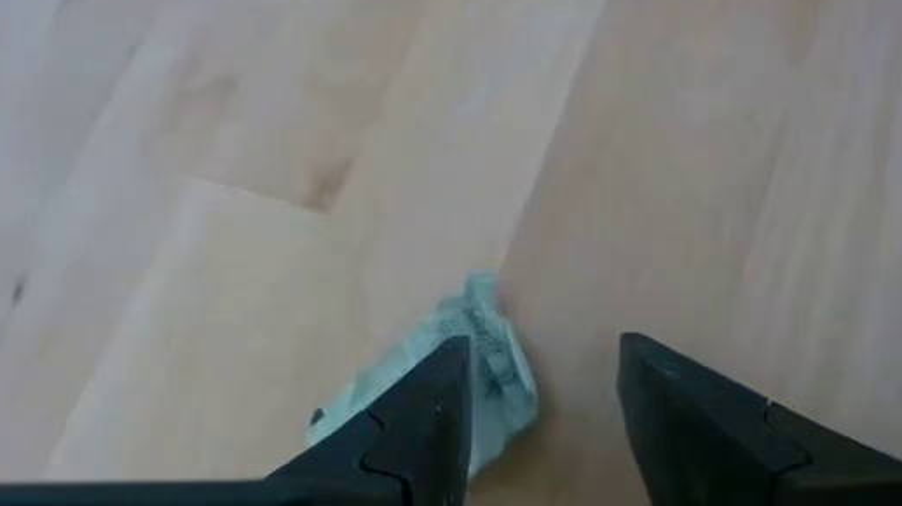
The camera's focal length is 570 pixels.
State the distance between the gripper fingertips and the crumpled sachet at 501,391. 0.011 m.
